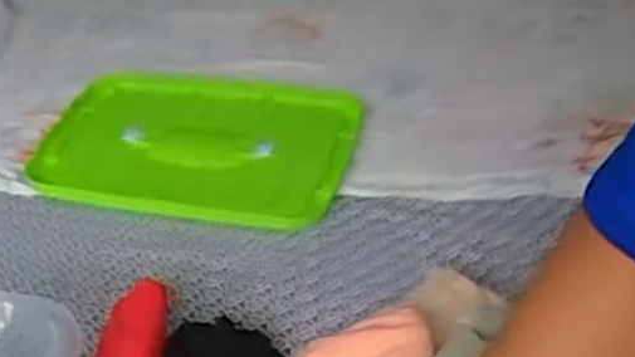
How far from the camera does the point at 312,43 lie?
4.135 ft

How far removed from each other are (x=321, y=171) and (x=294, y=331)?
0.800 feet

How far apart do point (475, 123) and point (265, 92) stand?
243mm

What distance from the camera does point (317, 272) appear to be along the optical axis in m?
0.85

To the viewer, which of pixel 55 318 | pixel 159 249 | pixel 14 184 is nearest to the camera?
pixel 55 318

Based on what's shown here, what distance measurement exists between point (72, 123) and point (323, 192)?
31.1 centimetres

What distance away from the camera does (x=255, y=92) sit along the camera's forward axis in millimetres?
1078

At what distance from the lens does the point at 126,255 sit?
2.811ft

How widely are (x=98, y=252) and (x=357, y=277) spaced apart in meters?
0.25

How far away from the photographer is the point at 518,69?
3.881ft

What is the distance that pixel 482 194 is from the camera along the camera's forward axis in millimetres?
951

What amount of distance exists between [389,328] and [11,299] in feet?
0.98

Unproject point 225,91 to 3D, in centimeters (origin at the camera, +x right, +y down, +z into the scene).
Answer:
(-10.9, -10.2, 107.7)

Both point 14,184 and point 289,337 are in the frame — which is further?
point 14,184

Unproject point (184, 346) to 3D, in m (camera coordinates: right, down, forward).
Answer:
(-0.099, 0.125, 0.662)

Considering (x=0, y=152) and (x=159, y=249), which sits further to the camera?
(x=0, y=152)

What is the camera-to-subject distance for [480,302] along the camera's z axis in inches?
30.61

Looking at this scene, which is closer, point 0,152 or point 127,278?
point 127,278

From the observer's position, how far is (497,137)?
1042 millimetres

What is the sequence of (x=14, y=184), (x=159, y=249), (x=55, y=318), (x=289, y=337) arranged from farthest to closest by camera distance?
1. (x=14, y=184)
2. (x=159, y=249)
3. (x=289, y=337)
4. (x=55, y=318)

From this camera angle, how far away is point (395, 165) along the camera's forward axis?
998mm

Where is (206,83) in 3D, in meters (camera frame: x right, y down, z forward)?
(-0.134, -0.113, 1.094)

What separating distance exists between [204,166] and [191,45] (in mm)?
414
